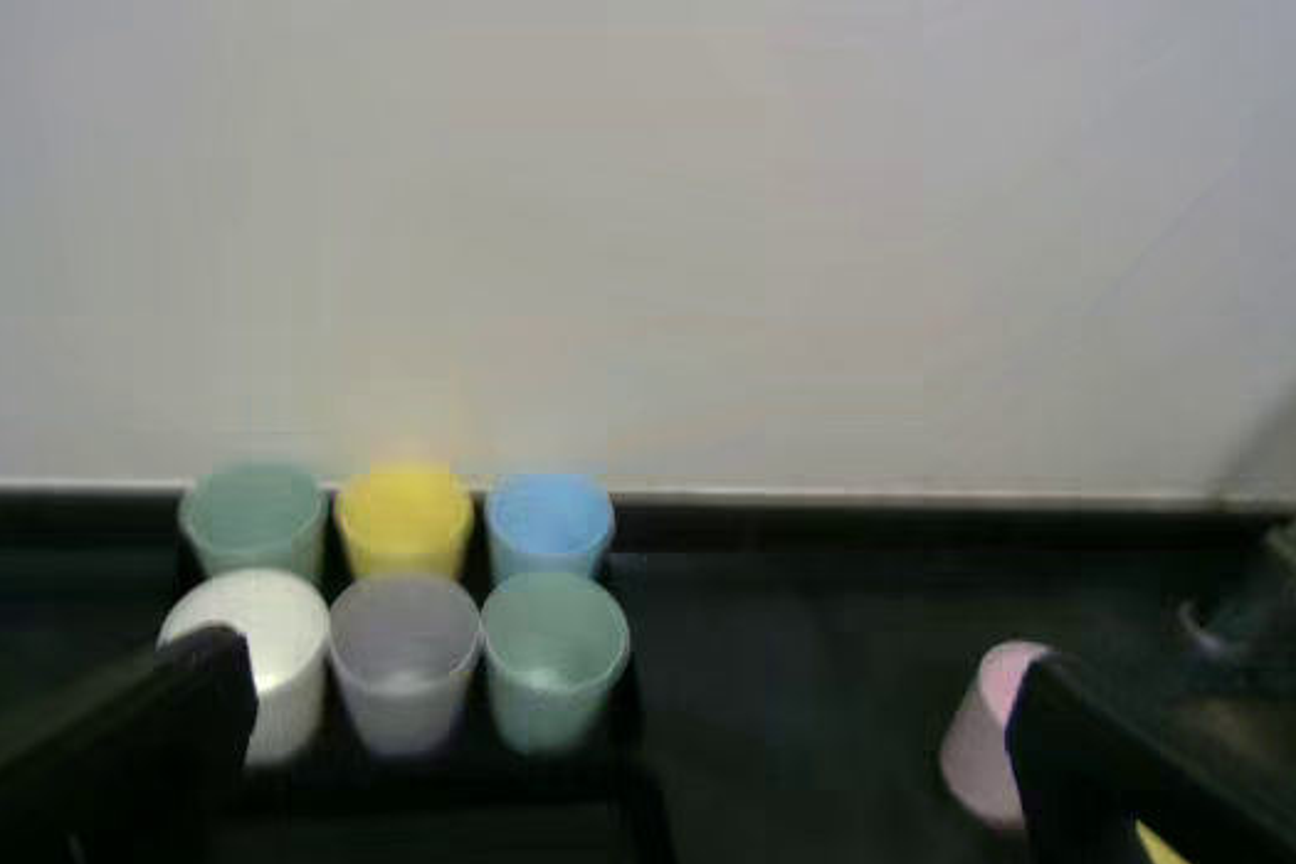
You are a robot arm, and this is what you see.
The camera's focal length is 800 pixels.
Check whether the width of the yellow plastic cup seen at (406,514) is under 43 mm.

No.

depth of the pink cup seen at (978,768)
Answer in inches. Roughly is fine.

18 in.

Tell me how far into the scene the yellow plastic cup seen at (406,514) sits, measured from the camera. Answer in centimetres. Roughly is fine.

50 cm.

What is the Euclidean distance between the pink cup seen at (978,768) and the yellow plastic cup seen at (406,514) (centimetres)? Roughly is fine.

37 cm.

